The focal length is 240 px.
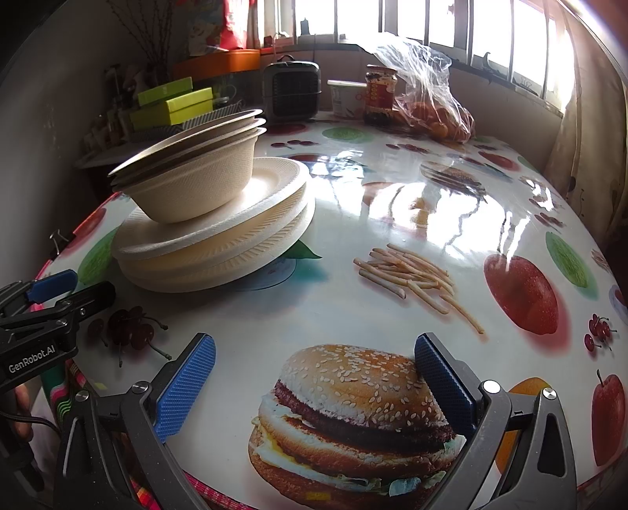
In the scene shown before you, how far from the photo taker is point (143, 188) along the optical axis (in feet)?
0.37

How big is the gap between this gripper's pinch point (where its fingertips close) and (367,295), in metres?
0.04

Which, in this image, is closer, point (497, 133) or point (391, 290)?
point (391, 290)

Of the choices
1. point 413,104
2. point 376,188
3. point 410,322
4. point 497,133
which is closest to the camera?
point 410,322

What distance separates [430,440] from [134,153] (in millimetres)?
715

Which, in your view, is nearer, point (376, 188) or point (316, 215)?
point (316, 215)

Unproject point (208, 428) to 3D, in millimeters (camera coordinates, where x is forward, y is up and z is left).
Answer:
(84, -73, 48)

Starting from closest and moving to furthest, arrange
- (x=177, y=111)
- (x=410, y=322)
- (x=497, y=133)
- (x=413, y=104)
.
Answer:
(x=410, y=322) < (x=413, y=104) < (x=177, y=111) < (x=497, y=133)

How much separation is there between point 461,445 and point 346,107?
0.58m

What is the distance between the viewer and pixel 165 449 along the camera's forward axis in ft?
0.14

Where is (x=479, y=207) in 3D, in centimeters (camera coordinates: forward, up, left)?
(21.2, 6.4, -18.0)

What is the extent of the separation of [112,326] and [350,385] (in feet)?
0.50

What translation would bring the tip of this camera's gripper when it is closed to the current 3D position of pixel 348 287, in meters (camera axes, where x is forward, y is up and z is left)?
(0.012, 0.024, -0.019)

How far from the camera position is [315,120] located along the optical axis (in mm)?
444

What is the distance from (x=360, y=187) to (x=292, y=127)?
0.27 metres

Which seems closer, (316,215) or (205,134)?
(205,134)

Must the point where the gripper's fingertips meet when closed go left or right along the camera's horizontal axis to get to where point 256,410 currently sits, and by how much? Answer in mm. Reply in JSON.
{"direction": "left", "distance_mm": 27}

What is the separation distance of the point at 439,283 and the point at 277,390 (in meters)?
0.12

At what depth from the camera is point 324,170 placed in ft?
0.83

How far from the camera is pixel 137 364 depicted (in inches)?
4.02

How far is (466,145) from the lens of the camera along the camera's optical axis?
399 millimetres

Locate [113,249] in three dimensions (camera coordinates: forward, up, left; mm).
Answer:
(131, 13, 146)

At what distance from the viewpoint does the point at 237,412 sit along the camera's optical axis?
0.09 meters

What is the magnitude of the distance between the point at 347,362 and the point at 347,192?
0.16 m

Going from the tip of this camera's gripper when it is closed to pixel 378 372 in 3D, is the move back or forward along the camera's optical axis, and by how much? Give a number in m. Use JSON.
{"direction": "back", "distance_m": 0.024}

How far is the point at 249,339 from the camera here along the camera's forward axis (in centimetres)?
11.8

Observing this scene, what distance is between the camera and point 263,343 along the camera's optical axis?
0.12 meters
